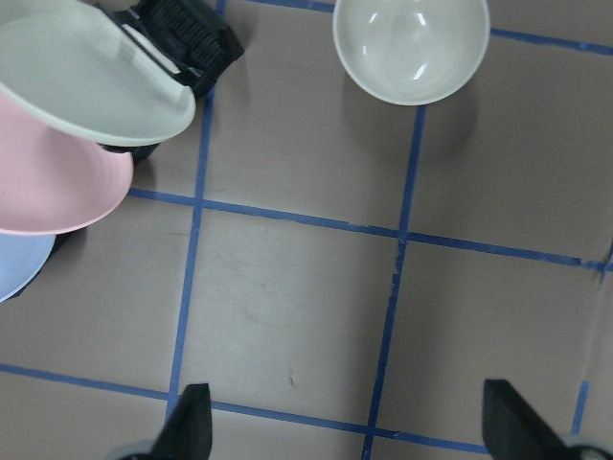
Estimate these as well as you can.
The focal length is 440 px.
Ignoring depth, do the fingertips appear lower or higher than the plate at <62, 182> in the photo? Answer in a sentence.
In the photo, the fingertips appear lower than the plate at <62, 182>.
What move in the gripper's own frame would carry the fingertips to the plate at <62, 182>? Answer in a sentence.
Using the gripper's own axes, the move from the fingertips to the plate at <62, 182> is 269 mm left, 74 mm up and 306 mm forward.
